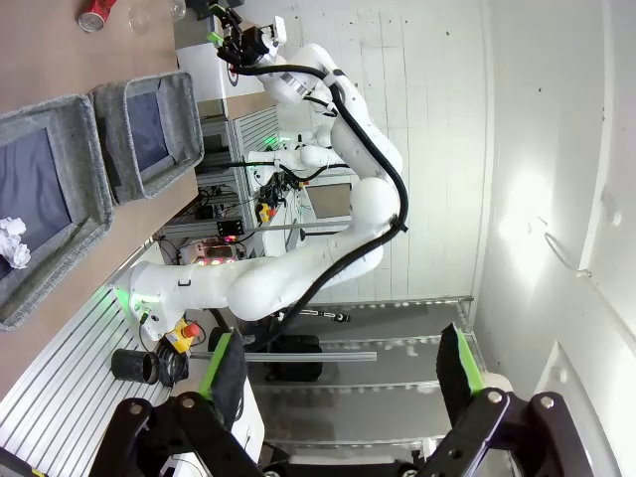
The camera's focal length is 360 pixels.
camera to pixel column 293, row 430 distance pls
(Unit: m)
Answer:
2.93 m
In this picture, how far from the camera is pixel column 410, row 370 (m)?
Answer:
3.33 m
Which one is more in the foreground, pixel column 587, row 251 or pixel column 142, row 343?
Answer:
pixel column 142, row 343
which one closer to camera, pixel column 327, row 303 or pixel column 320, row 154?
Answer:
pixel column 320, row 154
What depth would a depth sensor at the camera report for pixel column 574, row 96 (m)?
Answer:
1.66 m
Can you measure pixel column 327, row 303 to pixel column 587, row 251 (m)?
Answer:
3.04 m
